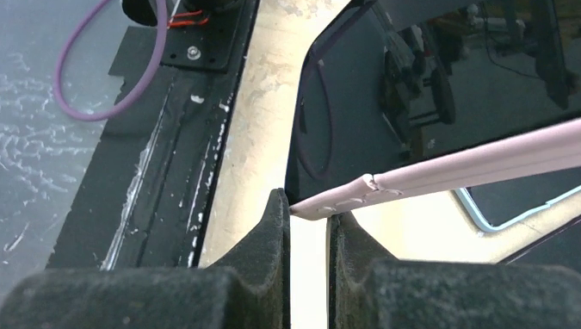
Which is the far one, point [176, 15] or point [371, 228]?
point [176, 15]
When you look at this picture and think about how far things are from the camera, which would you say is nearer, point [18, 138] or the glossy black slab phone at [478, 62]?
glossy black slab phone at [478, 62]
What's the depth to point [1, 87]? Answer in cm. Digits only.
38.2
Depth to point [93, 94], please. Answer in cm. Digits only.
37.2
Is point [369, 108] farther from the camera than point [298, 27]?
no
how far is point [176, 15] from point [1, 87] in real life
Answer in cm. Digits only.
18.4
